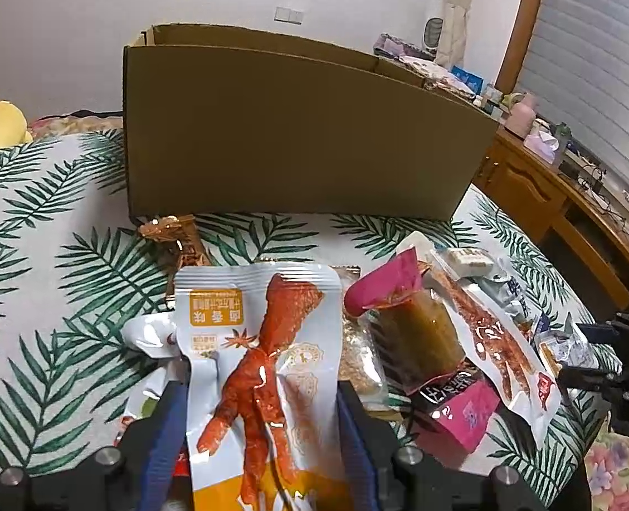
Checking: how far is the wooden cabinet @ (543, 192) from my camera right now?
116.8 centimetres
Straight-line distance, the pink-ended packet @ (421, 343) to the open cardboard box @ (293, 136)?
15.3 centimetres
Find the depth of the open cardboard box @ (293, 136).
22.5 centimetres
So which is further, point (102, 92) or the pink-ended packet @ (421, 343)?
Point (102, 92)
